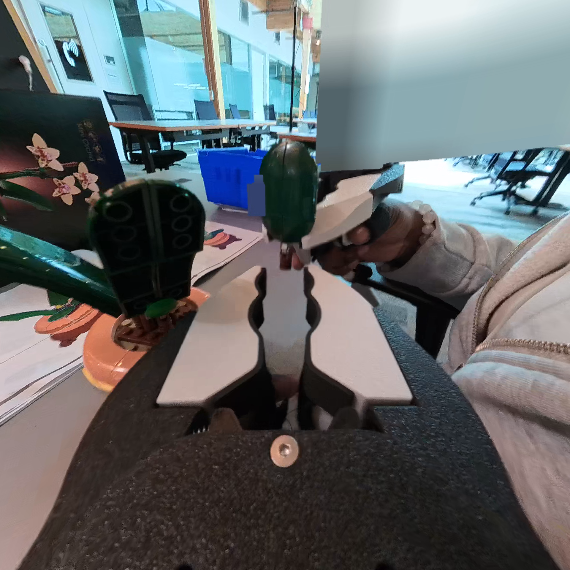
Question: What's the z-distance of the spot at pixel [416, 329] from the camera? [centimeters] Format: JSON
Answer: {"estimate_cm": 46.5}

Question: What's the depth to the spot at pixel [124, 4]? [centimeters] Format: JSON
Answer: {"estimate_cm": 382.7}

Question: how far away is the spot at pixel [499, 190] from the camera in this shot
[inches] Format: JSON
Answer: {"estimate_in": 115.7}

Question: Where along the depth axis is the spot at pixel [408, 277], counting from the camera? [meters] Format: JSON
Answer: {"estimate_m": 0.259}

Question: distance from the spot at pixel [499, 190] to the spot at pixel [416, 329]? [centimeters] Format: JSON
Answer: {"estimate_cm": 365.1}

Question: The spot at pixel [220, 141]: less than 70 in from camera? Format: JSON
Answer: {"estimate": false}

